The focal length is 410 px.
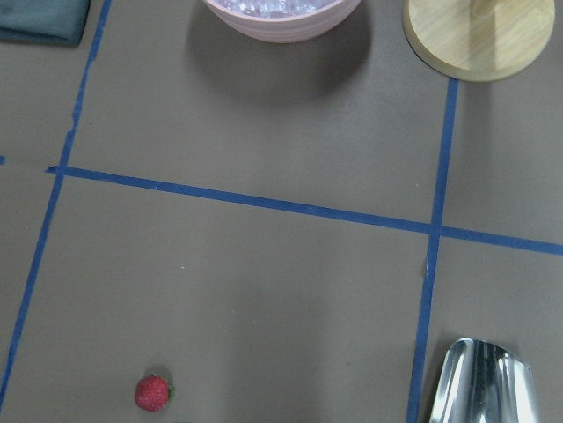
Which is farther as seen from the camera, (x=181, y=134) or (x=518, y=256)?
(x=181, y=134)

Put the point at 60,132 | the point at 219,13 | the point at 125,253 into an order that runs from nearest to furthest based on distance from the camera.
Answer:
the point at 219,13, the point at 125,253, the point at 60,132

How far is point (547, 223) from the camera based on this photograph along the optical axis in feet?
1.27

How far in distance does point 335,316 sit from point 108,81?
35.8 centimetres

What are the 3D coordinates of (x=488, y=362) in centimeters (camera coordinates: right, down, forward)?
(18.4, 13.6, 36.3)

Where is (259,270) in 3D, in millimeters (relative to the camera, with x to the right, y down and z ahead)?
(-23, 60, 407)

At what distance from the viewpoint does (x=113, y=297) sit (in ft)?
1.37

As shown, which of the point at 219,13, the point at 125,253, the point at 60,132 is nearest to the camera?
the point at 219,13

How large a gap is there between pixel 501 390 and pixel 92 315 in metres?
0.40

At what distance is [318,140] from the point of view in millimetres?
424

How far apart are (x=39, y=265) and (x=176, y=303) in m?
0.16

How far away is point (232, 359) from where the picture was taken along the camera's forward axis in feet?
1.30

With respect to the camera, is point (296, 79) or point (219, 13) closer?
point (219, 13)

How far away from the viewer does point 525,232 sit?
387 millimetres

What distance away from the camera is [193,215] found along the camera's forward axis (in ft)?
1.39

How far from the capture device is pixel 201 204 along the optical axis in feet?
1.40

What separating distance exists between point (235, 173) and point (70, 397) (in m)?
0.28

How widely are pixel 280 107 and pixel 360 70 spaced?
0.09 metres

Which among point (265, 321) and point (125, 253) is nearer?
point (265, 321)

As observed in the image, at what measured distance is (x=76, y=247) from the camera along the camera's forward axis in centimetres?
43.1

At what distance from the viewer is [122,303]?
0.42 metres

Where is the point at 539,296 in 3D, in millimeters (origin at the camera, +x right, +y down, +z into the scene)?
(238, 80, 376)

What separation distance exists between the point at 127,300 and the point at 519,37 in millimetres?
477
